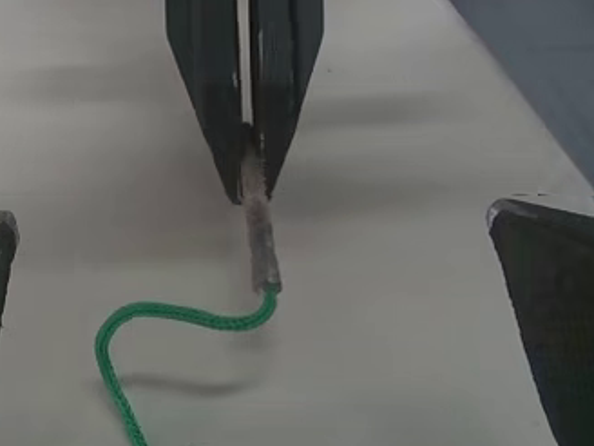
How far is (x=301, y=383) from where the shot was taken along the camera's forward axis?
14.4 centimetres

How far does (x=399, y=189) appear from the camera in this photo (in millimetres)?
184

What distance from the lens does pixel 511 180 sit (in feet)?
0.628

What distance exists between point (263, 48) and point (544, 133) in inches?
3.60

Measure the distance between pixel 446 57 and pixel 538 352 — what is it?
0.513 feet

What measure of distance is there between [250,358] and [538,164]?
98 millimetres

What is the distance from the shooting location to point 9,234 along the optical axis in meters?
0.095

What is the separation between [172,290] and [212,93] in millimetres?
44

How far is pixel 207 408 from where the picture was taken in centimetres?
13.9

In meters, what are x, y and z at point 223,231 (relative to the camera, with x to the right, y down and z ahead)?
(-0.018, 0.002, 0.169)

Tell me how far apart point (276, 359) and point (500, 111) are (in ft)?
0.357

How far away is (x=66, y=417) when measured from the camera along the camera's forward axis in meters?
0.135

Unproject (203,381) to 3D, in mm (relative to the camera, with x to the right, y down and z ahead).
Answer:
(-19, 31, 142)

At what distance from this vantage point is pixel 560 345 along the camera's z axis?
0.090 meters

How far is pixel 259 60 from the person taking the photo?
154mm

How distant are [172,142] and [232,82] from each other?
0.045 meters

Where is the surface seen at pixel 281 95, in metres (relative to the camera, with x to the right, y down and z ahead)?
(-0.004, -0.028, 0.156)

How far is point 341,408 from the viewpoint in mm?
141
